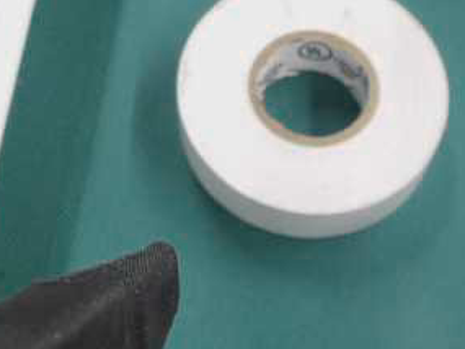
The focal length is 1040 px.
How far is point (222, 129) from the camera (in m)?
0.276
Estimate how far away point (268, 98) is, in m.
0.302
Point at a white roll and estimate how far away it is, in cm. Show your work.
Pixel: (299, 185)
Edge pixels: (178, 105), (447, 105)
Size in pixels = 447 - 178 = 269 px
Actual size ≈ 7.3 cm
Depth = focal length × actual size / size in pixels = 1040 × 7.3 / 269 = 28.2 cm
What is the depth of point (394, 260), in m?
0.289
